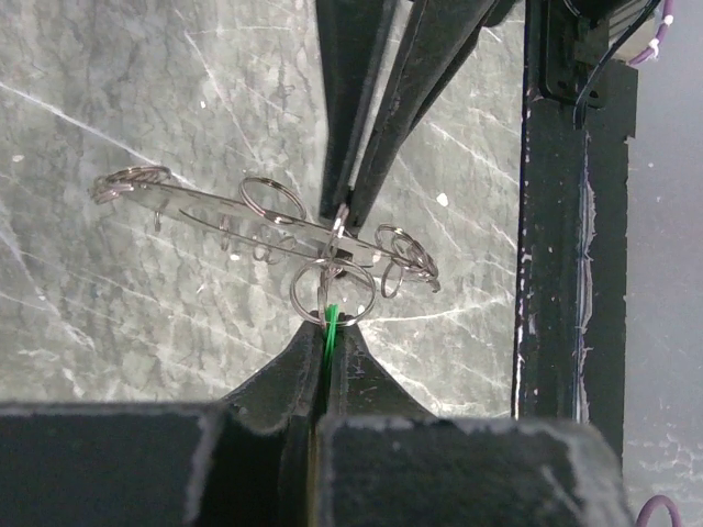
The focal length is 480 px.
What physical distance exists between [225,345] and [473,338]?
18.7cm

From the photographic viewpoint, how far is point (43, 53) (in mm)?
271

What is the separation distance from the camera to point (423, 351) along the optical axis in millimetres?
351

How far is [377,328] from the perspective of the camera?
1.109 feet

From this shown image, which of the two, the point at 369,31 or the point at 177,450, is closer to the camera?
the point at 177,450

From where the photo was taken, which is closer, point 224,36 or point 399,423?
point 399,423

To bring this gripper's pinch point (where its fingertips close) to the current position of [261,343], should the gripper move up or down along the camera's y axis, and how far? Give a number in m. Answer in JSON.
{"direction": "down", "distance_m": 0.033}

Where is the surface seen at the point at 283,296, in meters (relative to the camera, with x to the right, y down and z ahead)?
(-0.045, 0.022, 0.316)

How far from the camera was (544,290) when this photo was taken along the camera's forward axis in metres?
0.392

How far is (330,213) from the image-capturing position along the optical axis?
0.431 feet

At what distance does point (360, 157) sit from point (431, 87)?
0.025m

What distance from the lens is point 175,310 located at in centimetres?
29.1

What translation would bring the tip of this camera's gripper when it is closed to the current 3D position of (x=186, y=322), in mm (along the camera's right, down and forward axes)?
(-97, 18, 143)

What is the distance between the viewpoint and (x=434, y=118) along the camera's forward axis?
0.362 meters

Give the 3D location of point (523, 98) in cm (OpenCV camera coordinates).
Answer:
(14.4, -13.9, 39.7)

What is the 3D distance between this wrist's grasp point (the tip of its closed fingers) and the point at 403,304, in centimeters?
20.2

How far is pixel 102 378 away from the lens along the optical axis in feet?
0.903

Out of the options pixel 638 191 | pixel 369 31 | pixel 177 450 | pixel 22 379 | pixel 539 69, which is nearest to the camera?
pixel 177 450

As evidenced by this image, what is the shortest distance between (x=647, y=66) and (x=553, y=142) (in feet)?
0.477

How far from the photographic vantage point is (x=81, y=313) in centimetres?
27.3

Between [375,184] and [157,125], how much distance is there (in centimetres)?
21.7

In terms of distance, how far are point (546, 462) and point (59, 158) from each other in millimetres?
310

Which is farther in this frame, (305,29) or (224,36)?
(305,29)

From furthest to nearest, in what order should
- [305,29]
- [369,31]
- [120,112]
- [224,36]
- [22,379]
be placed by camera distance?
[305,29] > [224,36] > [120,112] > [22,379] > [369,31]

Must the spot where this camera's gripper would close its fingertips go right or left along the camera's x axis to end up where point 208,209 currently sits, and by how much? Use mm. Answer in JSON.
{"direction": "left", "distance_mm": 84}

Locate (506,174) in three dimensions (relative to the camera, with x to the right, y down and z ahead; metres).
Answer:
(0.126, -0.073, 0.384)

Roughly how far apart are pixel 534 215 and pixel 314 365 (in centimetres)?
33.9
